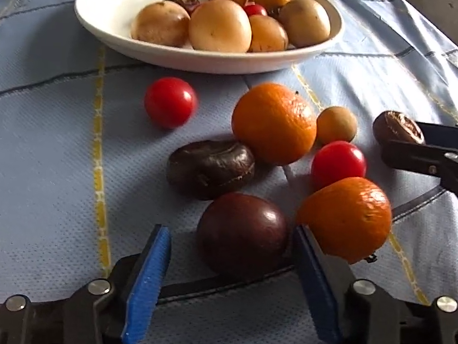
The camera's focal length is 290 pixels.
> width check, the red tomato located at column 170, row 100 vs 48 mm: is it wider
no
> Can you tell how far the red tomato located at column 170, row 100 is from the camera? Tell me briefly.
About 160 mm from the camera.
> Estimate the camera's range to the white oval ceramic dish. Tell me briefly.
242 mm from the camera.
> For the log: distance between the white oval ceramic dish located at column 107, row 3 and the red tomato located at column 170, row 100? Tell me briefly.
Looks like 172 mm.
